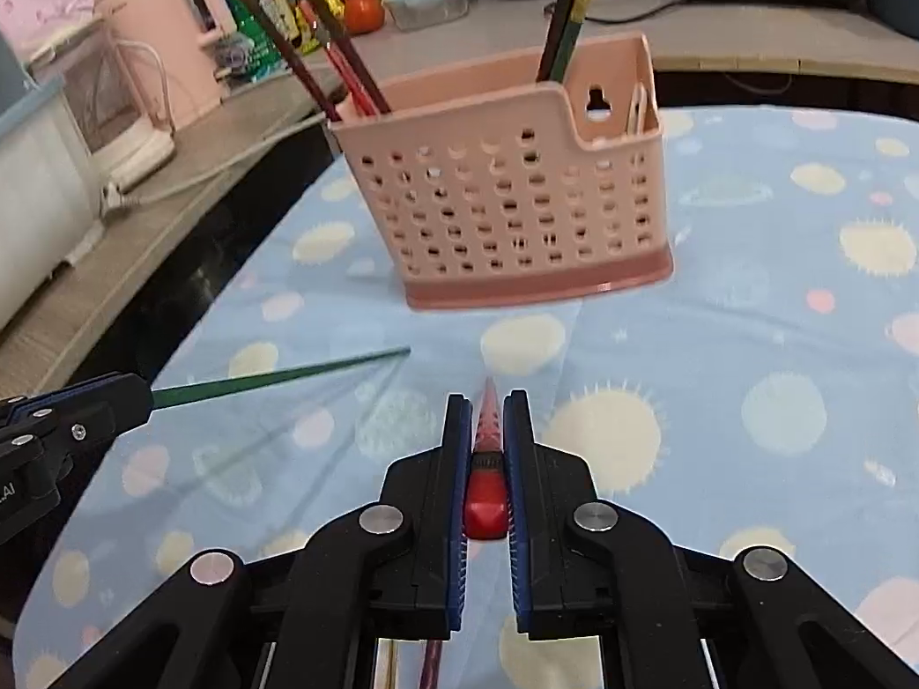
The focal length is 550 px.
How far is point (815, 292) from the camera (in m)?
0.30
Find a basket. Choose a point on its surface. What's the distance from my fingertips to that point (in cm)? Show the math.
Where the fingertips would meet: at (493, 428), depth ≈ 12.9 cm
Basket: at (507, 188), depth ≈ 31.0 cm
Forward = object depth − fingertip depth = 31.0 − 12.9 = 18.1 cm
Right of the fingertips ≈ 0.9 cm
Down from the fingertips ≈ -8.7 cm
Total distance = √(forward² + right² + down²) = √(18.1² + 0.9² + (-8.7)²) = 20.1 cm
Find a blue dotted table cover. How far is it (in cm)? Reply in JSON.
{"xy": [849, 383], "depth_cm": 24.8}
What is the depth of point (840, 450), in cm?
22.3
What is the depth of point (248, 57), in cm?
78.8
